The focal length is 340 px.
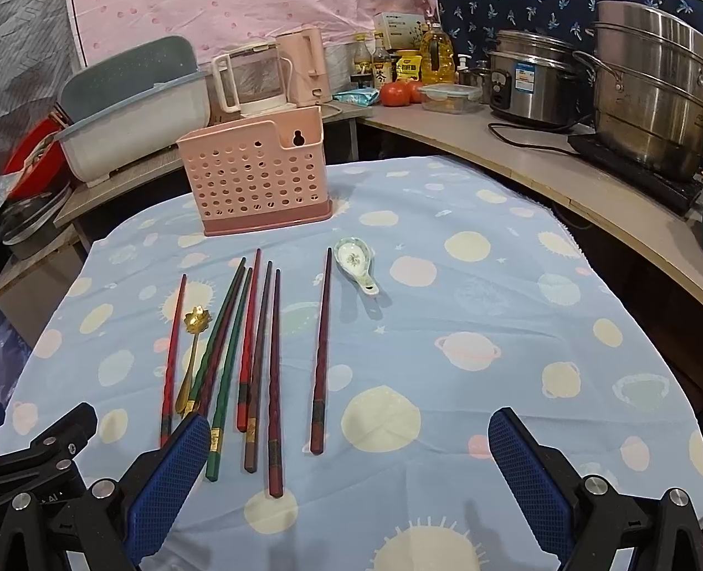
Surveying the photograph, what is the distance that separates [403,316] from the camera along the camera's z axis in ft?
0.969

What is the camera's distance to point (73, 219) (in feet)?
1.950

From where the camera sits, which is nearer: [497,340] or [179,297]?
[497,340]

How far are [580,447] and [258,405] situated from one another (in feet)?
0.772

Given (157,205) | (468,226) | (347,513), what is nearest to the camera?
(347,513)

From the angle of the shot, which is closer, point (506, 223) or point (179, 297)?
point (179, 297)

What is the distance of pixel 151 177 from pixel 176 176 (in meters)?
0.077

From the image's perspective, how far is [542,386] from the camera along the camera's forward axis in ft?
0.733

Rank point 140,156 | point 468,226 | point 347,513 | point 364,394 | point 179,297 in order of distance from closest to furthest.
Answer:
point 347,513 < point 364,394 < point 179,297 < point 468,226 < point 140,156

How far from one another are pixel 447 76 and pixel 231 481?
1.144 m

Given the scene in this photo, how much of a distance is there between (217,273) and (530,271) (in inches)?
13.64

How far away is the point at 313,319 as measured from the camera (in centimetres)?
30.2

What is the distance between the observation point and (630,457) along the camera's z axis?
0.532 ft

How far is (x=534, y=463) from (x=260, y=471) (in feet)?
0.584

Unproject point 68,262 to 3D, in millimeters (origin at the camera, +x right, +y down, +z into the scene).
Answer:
(-699, -78, 637)

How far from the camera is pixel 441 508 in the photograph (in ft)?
0.539

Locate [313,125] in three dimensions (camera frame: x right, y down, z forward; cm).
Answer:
(-4.9, -21.3, 42.0)

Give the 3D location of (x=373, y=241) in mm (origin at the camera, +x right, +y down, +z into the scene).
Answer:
(25, -51, 392)

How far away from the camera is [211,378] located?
0.255 meters

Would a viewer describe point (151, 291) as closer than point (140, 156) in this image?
Yes

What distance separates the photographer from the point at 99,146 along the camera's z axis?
1.957 feet

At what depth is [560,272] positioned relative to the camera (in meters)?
0.327

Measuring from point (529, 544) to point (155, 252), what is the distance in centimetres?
52.9
